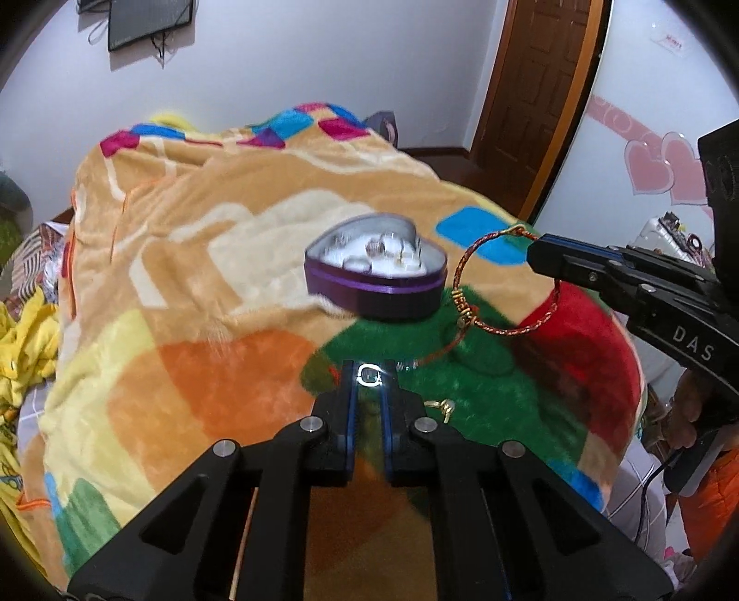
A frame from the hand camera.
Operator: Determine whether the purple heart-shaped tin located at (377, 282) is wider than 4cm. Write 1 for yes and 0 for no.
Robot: 1
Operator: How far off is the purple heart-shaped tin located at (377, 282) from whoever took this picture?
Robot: 0.175m
